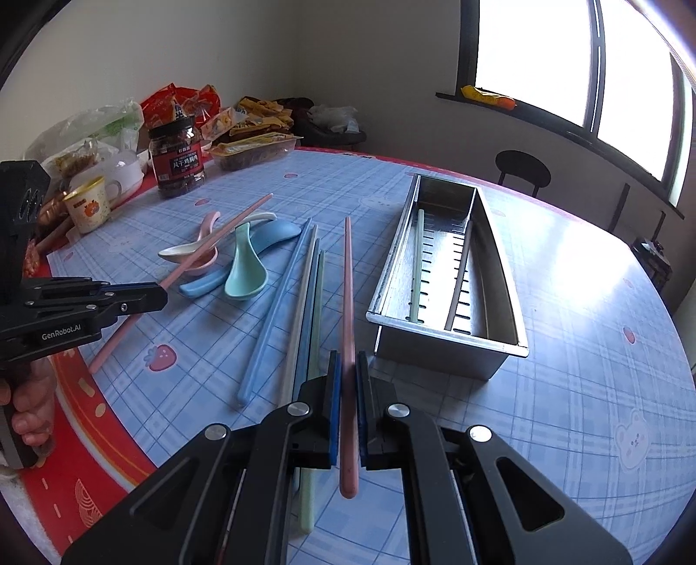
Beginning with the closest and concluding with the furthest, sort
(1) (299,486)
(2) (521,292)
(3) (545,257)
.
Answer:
(1) (299,486) < (2) (521,292) < (3) (545,257)

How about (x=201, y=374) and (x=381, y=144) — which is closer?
(x=201, y=374)

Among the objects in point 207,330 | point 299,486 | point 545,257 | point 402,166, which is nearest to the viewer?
point 299,486

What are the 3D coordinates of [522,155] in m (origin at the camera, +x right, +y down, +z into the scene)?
(0.692, -0.523, 0.786)

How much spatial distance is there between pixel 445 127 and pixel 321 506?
131.7 centimetres

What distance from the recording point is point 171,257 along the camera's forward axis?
0.198 metres

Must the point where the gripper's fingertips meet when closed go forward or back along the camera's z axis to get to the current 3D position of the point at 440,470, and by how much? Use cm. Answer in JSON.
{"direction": "back", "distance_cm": 7.6}

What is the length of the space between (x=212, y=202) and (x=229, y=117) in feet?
2.268

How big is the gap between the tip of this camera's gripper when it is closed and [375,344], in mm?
53

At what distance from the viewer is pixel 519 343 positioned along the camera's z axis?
0.127 m

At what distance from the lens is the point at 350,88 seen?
105.4cm

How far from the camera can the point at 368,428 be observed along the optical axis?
0.075m

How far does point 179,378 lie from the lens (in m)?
0.148

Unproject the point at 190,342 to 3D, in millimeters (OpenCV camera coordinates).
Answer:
(-115, 39, 172)

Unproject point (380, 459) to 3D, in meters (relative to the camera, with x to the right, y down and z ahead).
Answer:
(0.010, 0.049, 0.066)

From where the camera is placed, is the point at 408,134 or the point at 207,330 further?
the point at 408,134

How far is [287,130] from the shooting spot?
2.871ft

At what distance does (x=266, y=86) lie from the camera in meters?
0.975

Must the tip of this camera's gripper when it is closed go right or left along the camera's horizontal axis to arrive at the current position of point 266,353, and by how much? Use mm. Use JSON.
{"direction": "left", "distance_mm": 55}

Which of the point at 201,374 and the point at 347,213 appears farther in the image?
the point at 347,213

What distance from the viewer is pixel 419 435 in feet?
0.219

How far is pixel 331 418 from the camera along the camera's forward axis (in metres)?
0.078

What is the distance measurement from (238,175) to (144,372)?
41.6 centimetres

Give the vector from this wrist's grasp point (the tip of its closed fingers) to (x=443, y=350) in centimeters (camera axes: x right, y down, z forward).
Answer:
(5.5, -0.1, 1.6)

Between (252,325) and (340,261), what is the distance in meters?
0.101

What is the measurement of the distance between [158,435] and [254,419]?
6.7cm

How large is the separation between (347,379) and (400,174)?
0.442 meters
